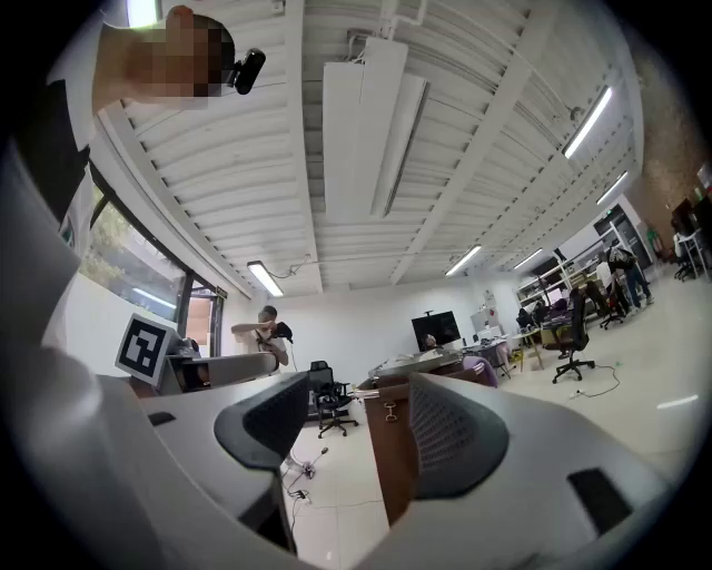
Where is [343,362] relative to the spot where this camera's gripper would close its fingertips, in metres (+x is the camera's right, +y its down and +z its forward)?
(-0.338, 1.565, 3.286)

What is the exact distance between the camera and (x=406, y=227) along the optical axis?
2.607 meters

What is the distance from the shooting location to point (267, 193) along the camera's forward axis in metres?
1.568

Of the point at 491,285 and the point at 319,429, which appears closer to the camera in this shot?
the point at 319,429

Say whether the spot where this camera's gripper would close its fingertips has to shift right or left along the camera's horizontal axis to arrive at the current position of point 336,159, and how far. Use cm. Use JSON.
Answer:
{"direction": "left", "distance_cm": 17.7}

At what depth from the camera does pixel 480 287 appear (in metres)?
4.378

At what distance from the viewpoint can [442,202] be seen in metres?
2.025

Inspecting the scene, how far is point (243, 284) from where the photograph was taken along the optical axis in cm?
296.2

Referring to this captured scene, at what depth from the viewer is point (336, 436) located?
2.145 m

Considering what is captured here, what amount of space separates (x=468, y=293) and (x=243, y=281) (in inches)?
229.73

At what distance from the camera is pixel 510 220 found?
2.687 metres

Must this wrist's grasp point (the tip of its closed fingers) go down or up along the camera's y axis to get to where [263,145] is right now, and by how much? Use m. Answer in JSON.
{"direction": "up", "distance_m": 1.313}

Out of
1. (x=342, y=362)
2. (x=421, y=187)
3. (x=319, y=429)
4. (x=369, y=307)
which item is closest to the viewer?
(x=421, y=187)

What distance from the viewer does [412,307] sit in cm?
412.6

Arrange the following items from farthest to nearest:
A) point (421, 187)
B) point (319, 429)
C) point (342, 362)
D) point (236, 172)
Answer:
point (342, 362) > point (319, 429) > point (421, 187) > point (236, 172)

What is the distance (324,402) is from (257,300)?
102.59 inches

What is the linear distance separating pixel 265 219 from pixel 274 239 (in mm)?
407

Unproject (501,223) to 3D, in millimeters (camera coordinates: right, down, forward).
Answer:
(2934, -1315, 2734)

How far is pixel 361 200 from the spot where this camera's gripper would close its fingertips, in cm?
174.7

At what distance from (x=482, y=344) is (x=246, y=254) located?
15.260 ft

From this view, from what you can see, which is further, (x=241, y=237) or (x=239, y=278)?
(x=239, y=278)

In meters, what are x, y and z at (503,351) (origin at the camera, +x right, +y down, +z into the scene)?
(2.908, 1.304, 2.643)

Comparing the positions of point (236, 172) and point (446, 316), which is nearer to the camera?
point (236, 172)

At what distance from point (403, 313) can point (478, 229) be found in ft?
8.402

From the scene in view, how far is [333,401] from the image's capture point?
231.4 cm

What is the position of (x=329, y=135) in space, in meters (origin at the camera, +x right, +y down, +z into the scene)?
(-0.214, -1.102, 0.965)

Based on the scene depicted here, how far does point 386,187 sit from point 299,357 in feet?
11.351
